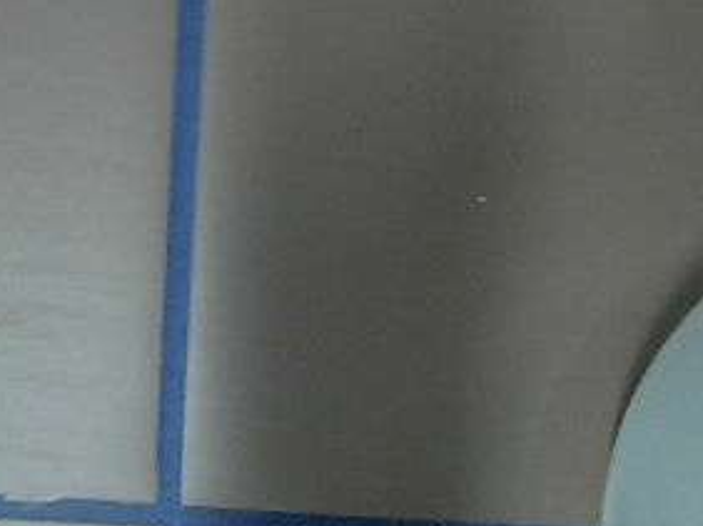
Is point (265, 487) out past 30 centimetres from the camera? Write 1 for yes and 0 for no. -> 1
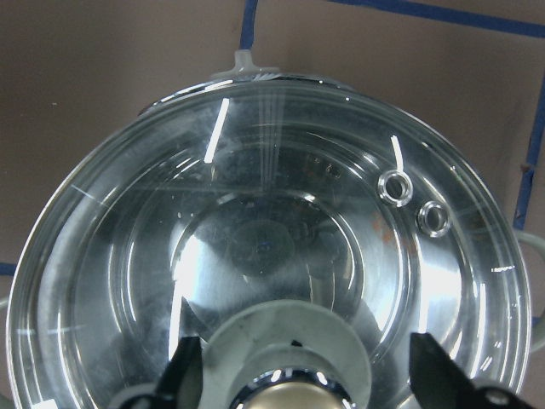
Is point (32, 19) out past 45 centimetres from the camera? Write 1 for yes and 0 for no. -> 0
